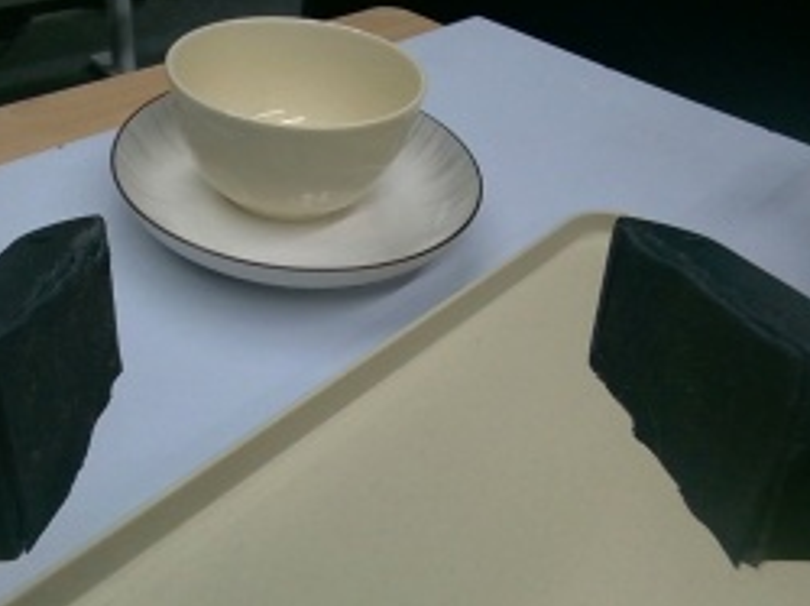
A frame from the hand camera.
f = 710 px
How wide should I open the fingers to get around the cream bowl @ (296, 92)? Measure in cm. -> It's about 10.4 cm across.
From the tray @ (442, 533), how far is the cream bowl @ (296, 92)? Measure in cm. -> Just about 24.9 cm.
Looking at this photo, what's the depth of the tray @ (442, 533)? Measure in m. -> Looks like 0.233 m.
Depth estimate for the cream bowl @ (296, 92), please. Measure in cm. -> About 38.5 cm from the camera.
